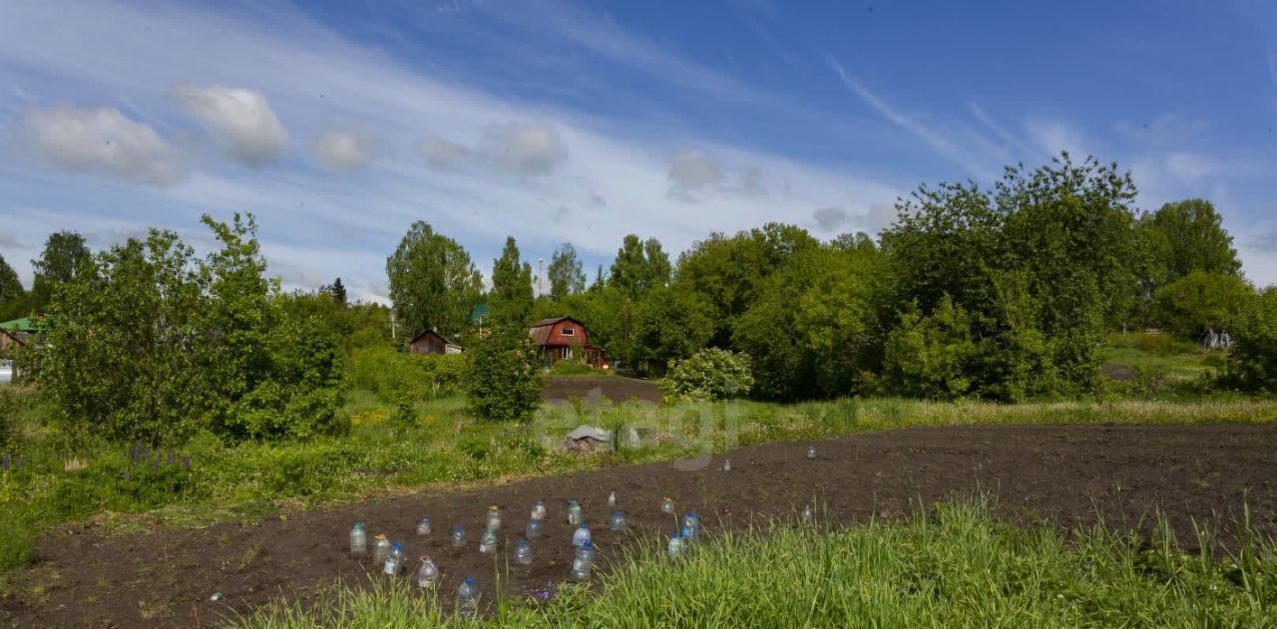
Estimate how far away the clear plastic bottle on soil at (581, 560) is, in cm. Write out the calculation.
Opposite edges: (585, 540), (581, 581)
Actual size ≈ 27.2 cm
Apparent size = √((585 − 581)² + (581 − 540)²) = 41 px
Focal length ≈ 750 px
Depth = focal length × actual size ÷ apparent size = 750 × 27.2 ÷ 41 = 497.6 cm
